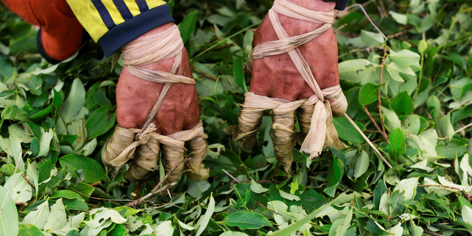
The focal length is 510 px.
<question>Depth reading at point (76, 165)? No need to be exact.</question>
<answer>approx. 59 centimeters</answer>
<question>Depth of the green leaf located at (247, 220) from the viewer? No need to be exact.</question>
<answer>approx. 53 centimeters</answer>
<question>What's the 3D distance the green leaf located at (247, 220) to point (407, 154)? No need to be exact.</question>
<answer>approx. 21 centimeters</answer>
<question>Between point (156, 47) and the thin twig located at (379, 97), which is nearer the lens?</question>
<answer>point (156, 47)</answer>
